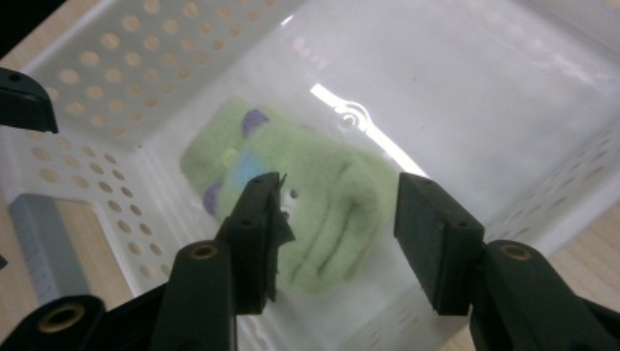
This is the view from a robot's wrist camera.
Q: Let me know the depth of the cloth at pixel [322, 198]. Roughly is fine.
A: That's 0.14 m.
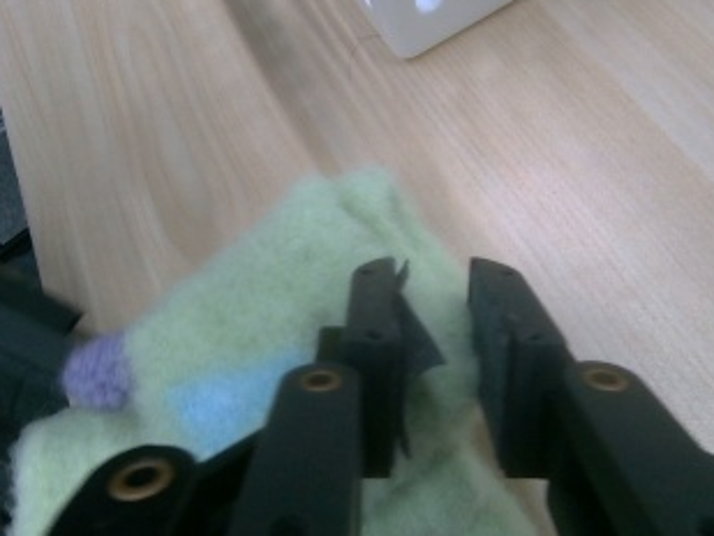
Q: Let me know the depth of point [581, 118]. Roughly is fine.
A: That's 0.14 m.
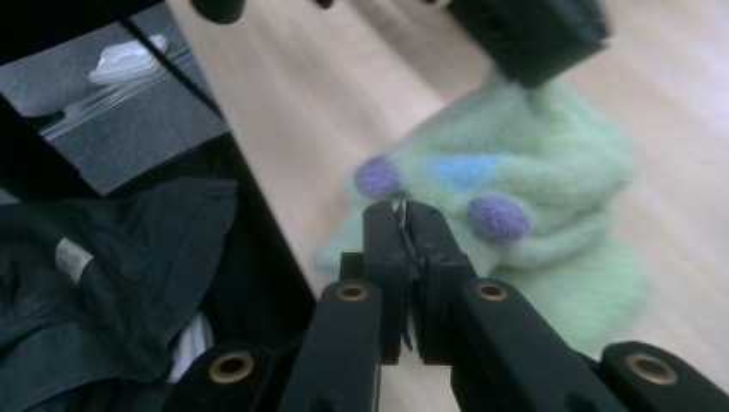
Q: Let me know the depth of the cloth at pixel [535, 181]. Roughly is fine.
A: That's 0.13 m.
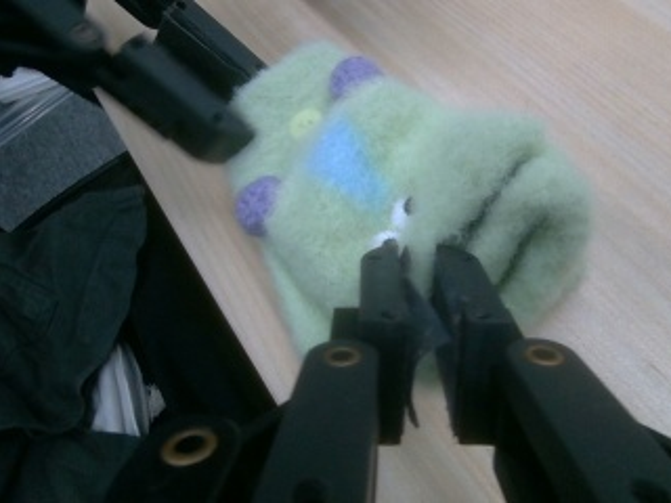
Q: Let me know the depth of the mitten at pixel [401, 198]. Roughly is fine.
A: That's 0.11 m.
